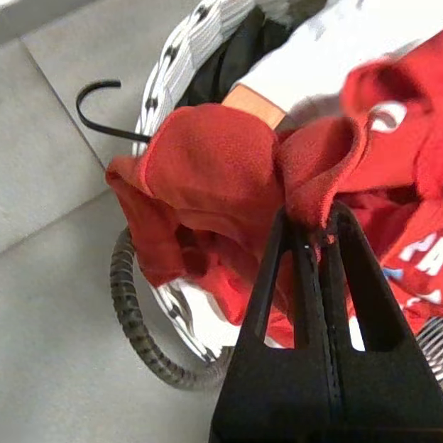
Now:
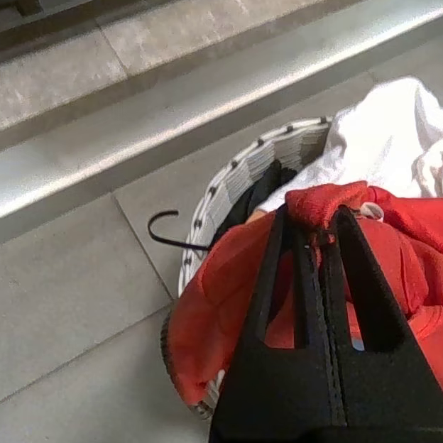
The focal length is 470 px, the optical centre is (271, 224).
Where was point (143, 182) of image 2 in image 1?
[63, 25]
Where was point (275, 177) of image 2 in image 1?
[256, 33]
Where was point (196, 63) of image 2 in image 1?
out of view
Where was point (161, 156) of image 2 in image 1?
out of view
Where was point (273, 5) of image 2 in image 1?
out of view
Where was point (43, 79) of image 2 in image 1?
out of view
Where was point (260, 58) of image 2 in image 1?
out of view
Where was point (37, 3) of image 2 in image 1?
out of view
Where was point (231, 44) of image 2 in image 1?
out of view
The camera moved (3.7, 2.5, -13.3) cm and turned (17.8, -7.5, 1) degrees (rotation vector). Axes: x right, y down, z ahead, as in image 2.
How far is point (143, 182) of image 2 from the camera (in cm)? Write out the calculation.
Match in image 1: (63, 25)
Lens distortion: small
Corrected for the turn = (63, 25) rotated by (-17.8, 7.5, -1) degrees = (143, 189)
Shift in y = 189 − 182 = 7 px, too small to triangulate
Depth ≈ 86.4 cm
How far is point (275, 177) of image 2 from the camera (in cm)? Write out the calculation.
Match in image 1: (256, 33)
Lens distortion: small
Corrected for the turn = (256, 33) rotated by (-17.8, 7.5, -1) degrees = (315, 188)
Shift in x = 315 − 275 = 40 px
Pixels from centre = 315 − 271 = 44 px
Depth = (focal length × move right − pixels from centre × move ahead) / shift = (470 × 3.7 − 44 × (-13.3)) / 40 = (1739 − (-585.2)) / 40 = 2324.2 / 40 = 58.1 cm
